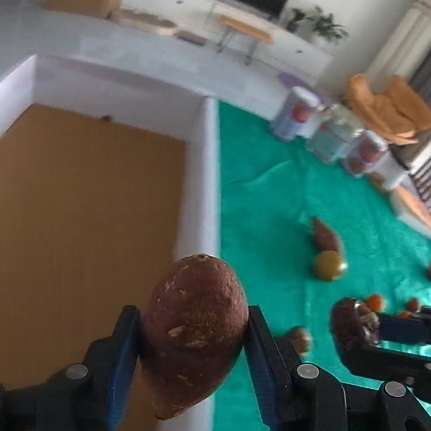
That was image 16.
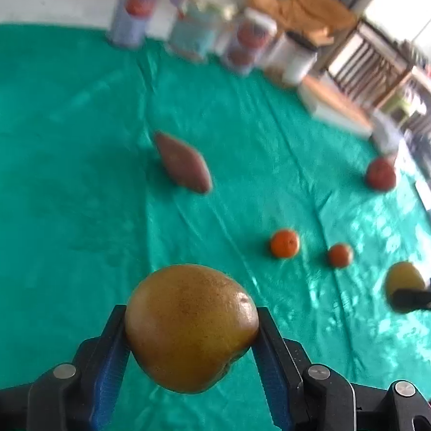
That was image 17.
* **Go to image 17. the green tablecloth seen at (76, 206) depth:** 26.3 cm
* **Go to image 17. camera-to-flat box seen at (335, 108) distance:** 55.0 cm
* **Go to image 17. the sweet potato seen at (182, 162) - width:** 3.9 cm
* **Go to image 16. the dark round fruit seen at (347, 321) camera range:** 16.0 cm
